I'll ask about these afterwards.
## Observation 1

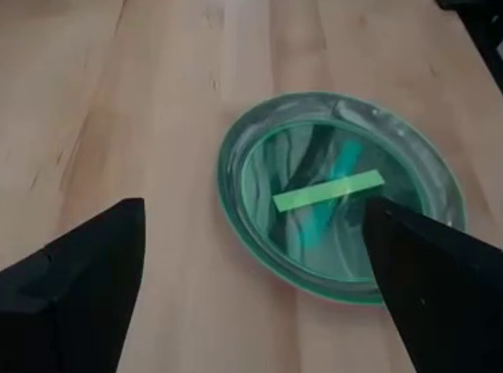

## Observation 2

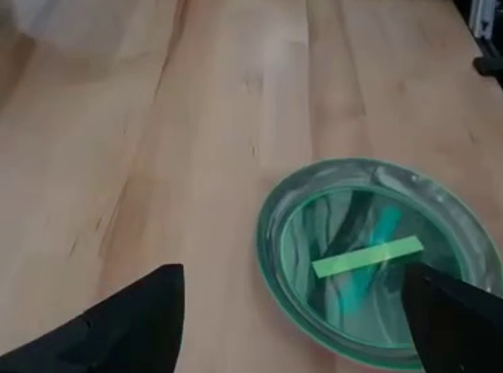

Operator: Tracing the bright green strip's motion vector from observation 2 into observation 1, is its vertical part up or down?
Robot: Up
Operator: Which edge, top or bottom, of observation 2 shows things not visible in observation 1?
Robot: Top
